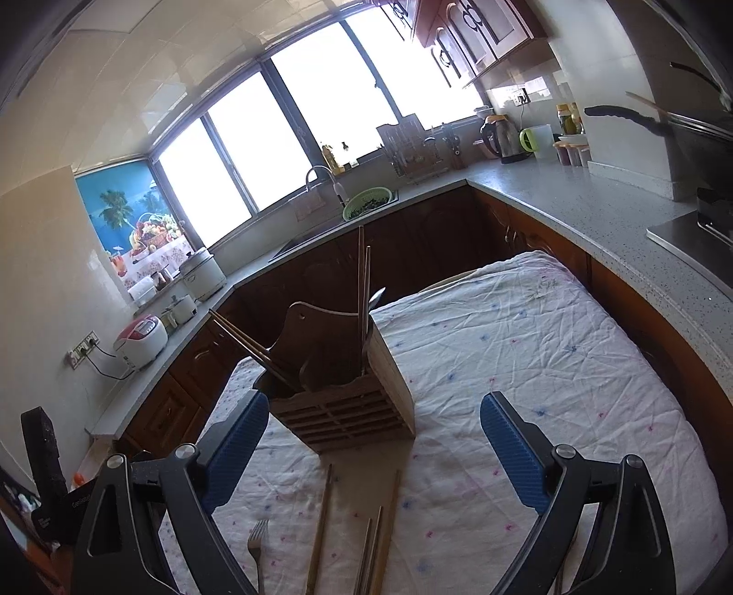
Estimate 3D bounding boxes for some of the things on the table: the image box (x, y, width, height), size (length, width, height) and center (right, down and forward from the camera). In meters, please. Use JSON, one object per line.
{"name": "wooden utensil holder", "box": [270, 323, 146, 131], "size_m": [0.152, 0.042, 0.119], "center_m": [-0.021, 0.134, 0.294]}

